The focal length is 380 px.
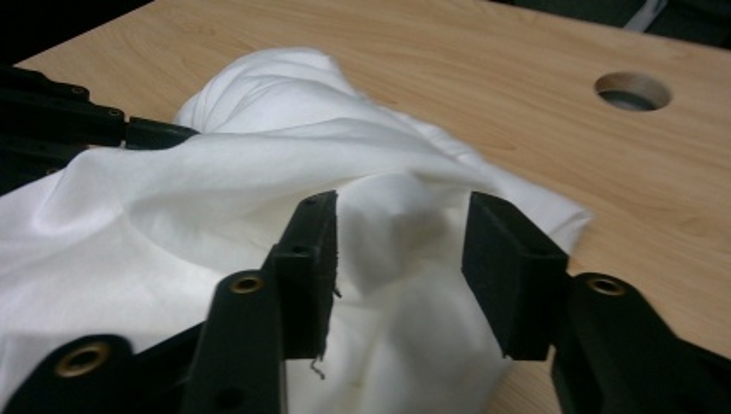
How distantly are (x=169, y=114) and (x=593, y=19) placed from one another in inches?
69.66

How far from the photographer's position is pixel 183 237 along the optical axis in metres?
0.178

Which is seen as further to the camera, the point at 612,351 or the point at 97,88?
the point at 97,88

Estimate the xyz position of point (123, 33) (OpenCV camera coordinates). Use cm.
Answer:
(-29.5, -21.1, 45.4)

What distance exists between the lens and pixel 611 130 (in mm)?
253

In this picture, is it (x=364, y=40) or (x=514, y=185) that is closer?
(x=514, y=185)

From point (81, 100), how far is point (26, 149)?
0.121 ft

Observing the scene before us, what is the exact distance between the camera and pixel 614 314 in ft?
0.201

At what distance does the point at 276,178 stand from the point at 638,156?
0.225 m

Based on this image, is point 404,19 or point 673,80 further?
point 404,19

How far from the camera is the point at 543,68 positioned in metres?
0.308

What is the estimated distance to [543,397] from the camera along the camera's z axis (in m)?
0.163

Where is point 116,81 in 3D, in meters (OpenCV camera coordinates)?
(-0.248, -0.124, 0.371)

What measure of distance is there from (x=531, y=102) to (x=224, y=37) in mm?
328

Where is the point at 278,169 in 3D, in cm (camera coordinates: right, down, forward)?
(-3.9, -1.7, 16.9)

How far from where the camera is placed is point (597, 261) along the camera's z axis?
0.640ft

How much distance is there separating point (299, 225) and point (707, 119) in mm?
301

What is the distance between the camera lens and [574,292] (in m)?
0.068

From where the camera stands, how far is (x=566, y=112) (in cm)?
26.9

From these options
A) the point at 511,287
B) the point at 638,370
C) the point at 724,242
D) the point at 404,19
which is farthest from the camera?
the point at 404,19

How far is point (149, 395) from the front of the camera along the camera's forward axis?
6.1 centimetres

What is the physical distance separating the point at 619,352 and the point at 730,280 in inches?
7.47

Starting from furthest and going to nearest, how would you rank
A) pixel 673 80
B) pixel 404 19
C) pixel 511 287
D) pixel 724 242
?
pixel 404 19 > pixel 673 80 > pixel 724 242 > pixel 511 287
